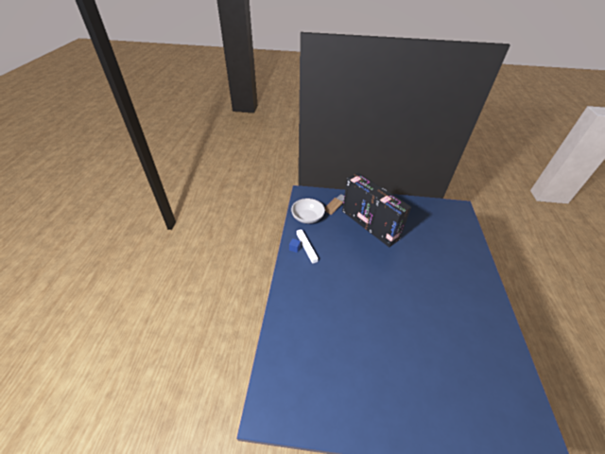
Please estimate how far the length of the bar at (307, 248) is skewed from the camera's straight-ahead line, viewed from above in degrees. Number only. 23
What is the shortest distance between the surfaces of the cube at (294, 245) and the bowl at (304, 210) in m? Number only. 0.097
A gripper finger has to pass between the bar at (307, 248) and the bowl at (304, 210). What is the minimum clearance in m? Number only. 0.034
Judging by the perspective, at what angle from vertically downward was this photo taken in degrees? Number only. 45
